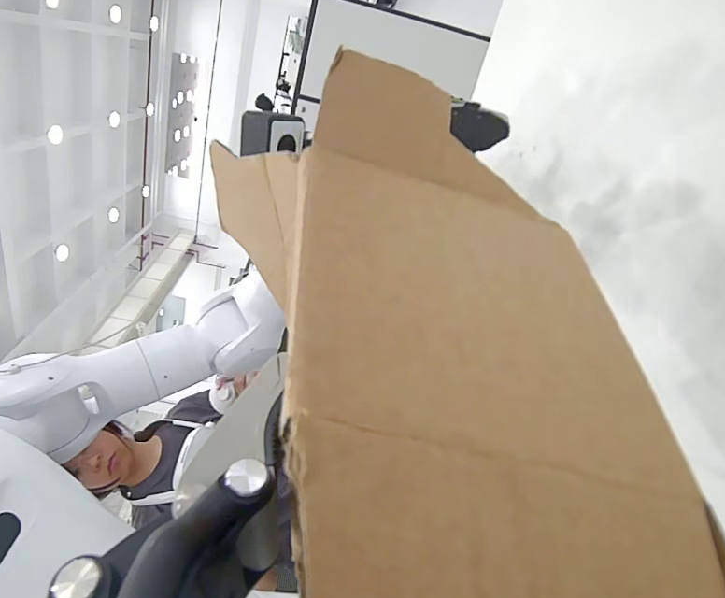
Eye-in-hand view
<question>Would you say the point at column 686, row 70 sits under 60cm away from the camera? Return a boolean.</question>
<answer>True</answer>
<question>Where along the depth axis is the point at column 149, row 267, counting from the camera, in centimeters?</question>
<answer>666.9cm.</answer>
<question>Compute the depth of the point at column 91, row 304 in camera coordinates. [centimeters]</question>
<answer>594.0cm.</answer>
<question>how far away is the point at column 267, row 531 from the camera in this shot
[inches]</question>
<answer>2.9in.</answer>
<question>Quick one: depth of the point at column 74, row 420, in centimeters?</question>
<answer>50.7cm.</answer>
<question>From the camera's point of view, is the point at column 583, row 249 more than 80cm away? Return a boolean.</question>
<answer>False</answer>
